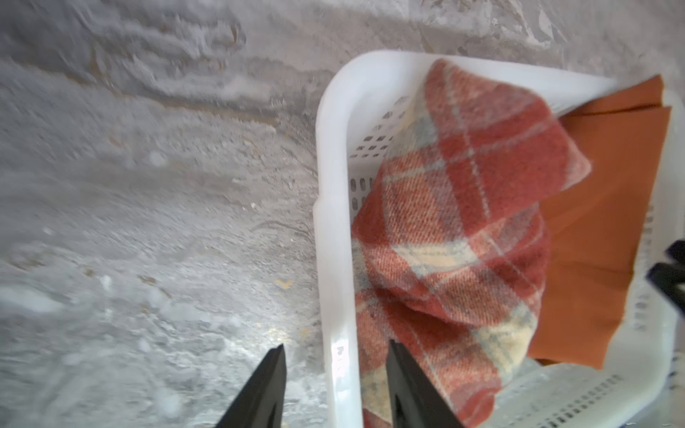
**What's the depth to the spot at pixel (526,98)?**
107 mm

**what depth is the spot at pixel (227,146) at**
187 mm

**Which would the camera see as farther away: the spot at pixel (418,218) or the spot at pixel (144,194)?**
the spot at pixel (144,194)

